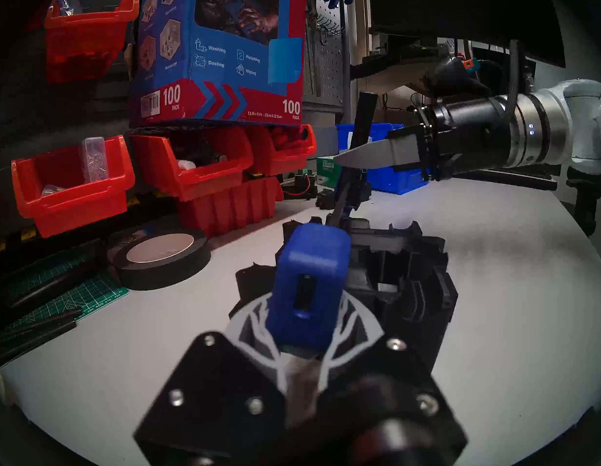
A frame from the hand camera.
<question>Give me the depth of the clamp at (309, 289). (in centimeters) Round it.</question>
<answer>About 9 cm.</answer>
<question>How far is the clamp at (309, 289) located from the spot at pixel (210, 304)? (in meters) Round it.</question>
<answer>approx 0.16 m</answer>
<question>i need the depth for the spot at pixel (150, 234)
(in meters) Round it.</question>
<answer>Somewhere near 0.31 m.</answer>
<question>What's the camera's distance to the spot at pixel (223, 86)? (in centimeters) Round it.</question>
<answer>Approximately 23 cm.</answer>
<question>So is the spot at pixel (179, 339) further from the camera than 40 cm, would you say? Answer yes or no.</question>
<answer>no</answer>
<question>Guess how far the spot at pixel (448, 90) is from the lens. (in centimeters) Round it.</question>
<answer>About 20 cm.</answer>
